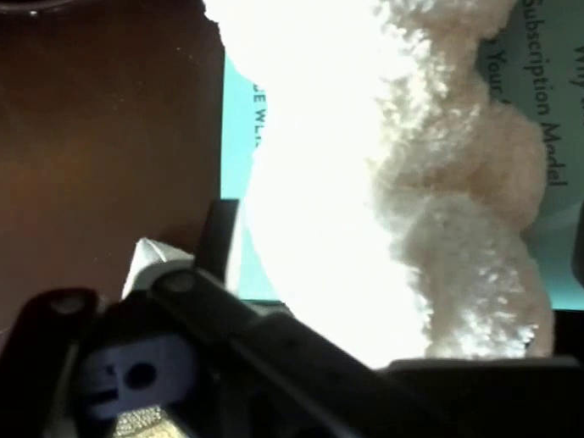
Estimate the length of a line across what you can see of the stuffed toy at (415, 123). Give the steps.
True size ≈ 8.5 cm
Endpoints: (257, 146), (516, 109)
Apparent size = sqrt((516 - 257)^2 + (146 - 109)^2) = 262 px
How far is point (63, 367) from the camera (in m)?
0.092
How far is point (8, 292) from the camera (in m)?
0.285
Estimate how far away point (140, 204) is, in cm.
28.5
